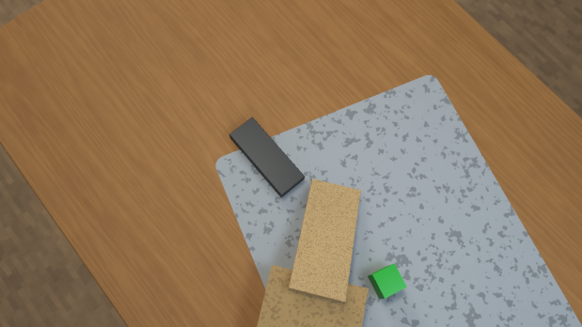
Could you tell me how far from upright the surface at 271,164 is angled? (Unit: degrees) 90°
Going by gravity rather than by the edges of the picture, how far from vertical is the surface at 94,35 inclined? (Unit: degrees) 90°
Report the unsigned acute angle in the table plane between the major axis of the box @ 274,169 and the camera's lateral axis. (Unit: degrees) 50°
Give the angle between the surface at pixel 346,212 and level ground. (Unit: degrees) 18°
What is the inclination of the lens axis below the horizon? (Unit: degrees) 73°
